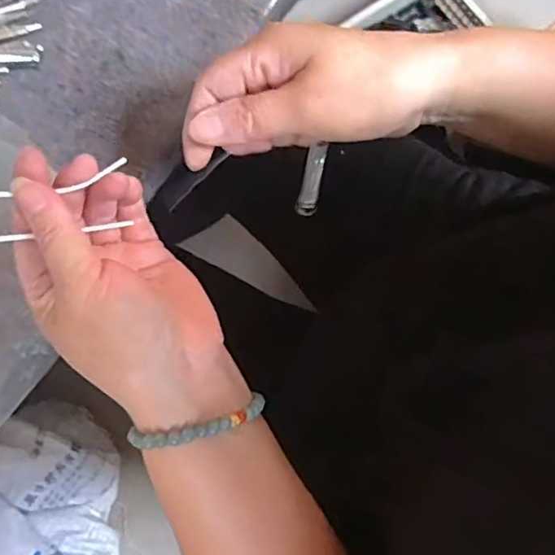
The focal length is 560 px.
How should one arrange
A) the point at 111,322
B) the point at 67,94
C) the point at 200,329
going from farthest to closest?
the point at 67,94
the point at 200,329
the point at 111,322

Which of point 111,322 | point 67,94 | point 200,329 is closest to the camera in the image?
point 111,322

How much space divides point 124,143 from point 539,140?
22.1 cm

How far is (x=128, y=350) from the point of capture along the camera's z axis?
0.223m

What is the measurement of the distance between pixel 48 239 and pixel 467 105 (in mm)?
197

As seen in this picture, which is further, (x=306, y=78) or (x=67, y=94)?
(x=67, y=94)

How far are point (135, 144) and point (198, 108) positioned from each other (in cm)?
7.2

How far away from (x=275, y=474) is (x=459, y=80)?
0.638ft

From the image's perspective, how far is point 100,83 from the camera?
0.321 m

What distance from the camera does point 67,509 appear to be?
0.820 m

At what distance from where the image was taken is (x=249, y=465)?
0.257 meters

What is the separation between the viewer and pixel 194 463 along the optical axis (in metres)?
0.248

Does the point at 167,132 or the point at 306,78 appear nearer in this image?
the point at 306,78

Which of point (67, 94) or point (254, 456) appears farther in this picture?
point (67, 94)

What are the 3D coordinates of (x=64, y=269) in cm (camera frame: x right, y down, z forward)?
(-9.0, -0.4, 22.8)

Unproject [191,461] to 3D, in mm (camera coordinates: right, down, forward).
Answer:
(-38, 79, 248)

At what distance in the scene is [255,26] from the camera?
334mm

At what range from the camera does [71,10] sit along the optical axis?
1.068 ft

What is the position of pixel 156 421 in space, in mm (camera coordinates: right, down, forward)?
(-51, 59, 233)

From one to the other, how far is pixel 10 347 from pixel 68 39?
188mm

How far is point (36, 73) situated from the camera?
319mm

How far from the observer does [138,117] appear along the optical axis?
31.8 cm

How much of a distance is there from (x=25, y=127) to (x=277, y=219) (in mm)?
296
